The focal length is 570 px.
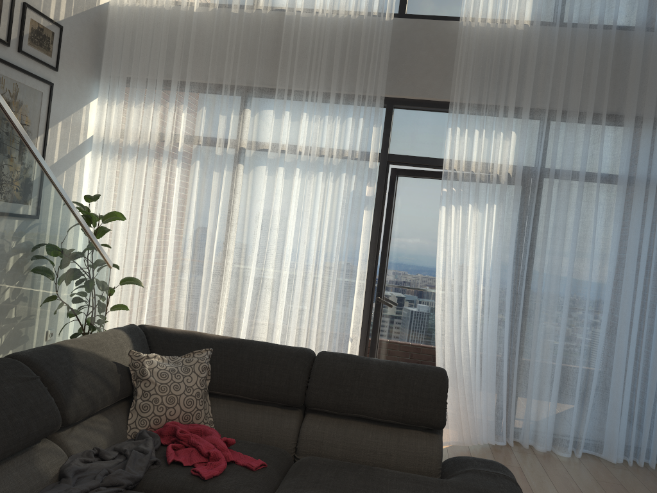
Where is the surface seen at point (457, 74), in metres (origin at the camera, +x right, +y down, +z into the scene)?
(0.94, -1.26, 4.15)

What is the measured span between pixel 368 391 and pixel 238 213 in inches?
86.4

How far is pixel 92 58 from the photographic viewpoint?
4.58 metres

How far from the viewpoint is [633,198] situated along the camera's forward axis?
398cm

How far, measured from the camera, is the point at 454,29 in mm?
4342

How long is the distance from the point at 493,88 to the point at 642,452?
2748 millimetres

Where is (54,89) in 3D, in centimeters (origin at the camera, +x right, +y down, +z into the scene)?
(-200, -115, 416)

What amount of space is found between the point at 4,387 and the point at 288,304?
8.62ft

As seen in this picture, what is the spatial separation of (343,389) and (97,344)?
1108 mm

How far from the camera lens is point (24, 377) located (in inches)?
76.3

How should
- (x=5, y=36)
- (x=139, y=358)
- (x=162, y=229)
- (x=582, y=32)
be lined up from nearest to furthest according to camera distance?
(x=139, y=358)
(x=5, y=36)
(x=582, y=32)
(x=162, y=229)

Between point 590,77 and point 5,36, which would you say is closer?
point 5,36

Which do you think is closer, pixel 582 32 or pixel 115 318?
pixel 582 32

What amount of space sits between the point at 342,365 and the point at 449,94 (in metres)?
2.52

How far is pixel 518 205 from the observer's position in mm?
4073

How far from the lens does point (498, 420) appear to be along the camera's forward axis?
4030 millimetres

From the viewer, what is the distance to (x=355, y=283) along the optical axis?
426 centimetres

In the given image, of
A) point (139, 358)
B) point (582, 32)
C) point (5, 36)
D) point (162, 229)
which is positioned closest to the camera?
point (139, 358)

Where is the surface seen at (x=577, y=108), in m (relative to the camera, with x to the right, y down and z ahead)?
(1.76, -0.98, 4.02)

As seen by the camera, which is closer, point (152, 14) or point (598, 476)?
point (598, 476)

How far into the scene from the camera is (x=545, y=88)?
159 inches

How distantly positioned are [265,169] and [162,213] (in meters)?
0.88

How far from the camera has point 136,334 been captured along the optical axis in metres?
2.81
